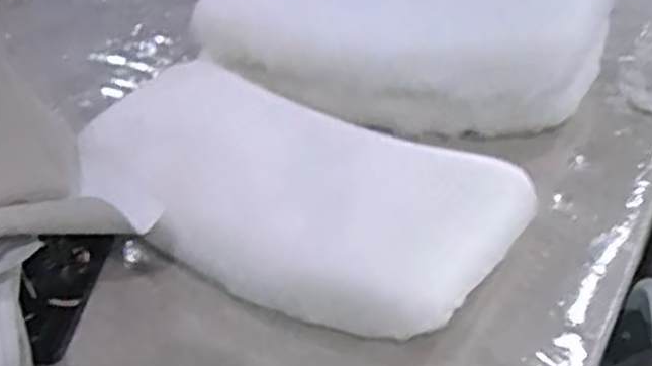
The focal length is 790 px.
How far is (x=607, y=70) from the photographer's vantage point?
92.9 centimetres

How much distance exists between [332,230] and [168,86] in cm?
26.5

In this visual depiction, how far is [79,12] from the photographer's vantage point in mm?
1211

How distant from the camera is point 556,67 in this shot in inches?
30.31

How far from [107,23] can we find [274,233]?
0.629 m

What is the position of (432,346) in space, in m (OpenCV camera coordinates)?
(0.088, 0.135, 0.653)

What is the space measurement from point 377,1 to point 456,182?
0.335 meters

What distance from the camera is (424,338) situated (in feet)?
2.145

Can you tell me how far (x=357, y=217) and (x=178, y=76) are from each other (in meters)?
0.285

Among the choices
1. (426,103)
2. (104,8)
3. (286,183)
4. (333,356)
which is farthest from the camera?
(104,8)

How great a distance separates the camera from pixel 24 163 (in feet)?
1.680

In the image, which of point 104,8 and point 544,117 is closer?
point 544,117

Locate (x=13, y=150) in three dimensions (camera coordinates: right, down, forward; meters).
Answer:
(-0.199, -0.021, 0.510)

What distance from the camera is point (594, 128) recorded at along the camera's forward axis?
0.891 m

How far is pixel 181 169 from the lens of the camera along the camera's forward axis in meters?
0.774

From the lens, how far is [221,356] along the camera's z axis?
2.192ft

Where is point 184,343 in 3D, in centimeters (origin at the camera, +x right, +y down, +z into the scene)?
(-12.3, 13.9, 69.0)

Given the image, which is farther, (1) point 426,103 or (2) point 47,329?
(1) point 426,103

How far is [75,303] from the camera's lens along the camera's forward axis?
28.61 inches

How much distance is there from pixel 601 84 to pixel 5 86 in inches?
27.00

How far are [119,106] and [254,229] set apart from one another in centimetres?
23.1

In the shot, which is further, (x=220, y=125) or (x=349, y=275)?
(x=220, y=125)

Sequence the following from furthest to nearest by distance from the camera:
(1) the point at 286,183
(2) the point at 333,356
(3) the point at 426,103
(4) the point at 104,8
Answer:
(4) the point at 104,8, (3) the point at 426,103, (1) the point at 286,183, (2) the point at 333,356
